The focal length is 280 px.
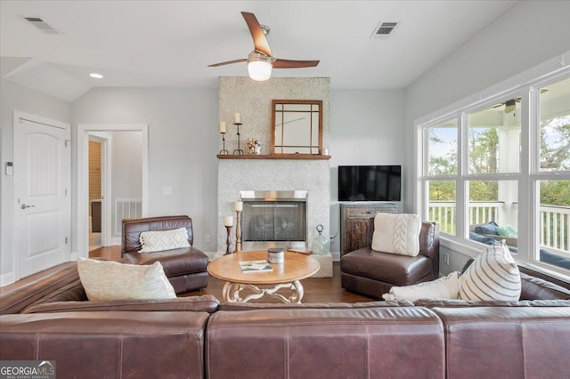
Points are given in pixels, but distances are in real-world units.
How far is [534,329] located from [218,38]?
3118mm

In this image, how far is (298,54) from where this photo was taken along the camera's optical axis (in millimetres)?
3154

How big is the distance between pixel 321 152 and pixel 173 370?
3.36 meters

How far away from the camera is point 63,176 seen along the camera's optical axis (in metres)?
4.16

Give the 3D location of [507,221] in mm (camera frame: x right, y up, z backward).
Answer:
(2109, -308, -2619)

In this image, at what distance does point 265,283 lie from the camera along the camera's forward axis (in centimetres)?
200

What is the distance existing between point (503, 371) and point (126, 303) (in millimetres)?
1323

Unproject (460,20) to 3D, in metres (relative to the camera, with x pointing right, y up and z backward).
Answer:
(1.58, 1.52, -2.47)

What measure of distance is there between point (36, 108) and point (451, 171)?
553cm

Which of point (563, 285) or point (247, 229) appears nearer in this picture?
point (563, 285)

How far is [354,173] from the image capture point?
167 inches

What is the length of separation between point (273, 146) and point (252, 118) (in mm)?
515

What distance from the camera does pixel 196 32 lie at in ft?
8.79

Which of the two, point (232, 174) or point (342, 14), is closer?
point (342, 14)

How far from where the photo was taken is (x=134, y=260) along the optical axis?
2.86 meters

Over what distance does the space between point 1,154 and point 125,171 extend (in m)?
2.10

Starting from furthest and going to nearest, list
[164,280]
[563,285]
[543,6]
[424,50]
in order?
[424,50]
[543,6]
[563,285]
[164,280]

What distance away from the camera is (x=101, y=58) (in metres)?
3.27

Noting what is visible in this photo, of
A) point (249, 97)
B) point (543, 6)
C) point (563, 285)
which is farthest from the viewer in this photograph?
point (249, 97)

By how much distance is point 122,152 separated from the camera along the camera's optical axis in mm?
5406

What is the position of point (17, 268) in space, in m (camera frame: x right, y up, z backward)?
(-3.38, -1.00, -3.49)

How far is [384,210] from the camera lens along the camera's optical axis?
4.04 m

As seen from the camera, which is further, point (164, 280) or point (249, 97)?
point (249, 97)
